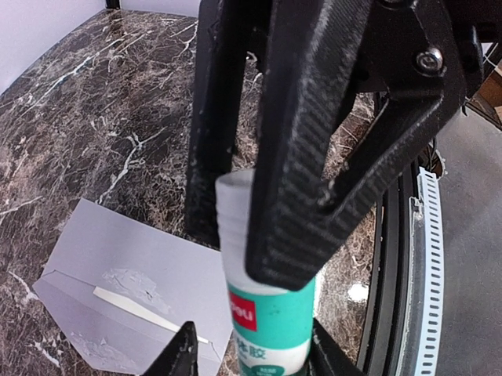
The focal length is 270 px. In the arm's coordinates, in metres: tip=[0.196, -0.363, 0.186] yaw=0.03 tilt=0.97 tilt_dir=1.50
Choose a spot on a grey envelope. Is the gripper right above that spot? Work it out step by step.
Grey envelope: at (105, 250)
Going straight down, the gripper lands at: (250, 331)
Gap right in the image ≈ -0.133 m
Gap up in the image ≈ 0.079 m
Image right, in the arm's axes = (cos(yaw), sin(yaw)) = (cos(0.03), sin(0.03)) = (1.000, 0.030)
Image up, in the arm's axes = (-sin(yaw), cos(yaw)) = (-0.030, 1.000)
Move = gap right * image right + gap up * image up = -0.133 * (1.000, 0.030) + 0.079 * (-0.030, 1.000) = (-0.135, 0.075) m
Goal = tip + move = (0.196, -0.363) + (-0.135, 0.075) = (0.061, -0.288) m
Distance to move = sqrt((-0.135)^2 + 0.075^2) = 0.154 m
Lined up (within 0.02 m)? 0.154 >= 0.02, so no
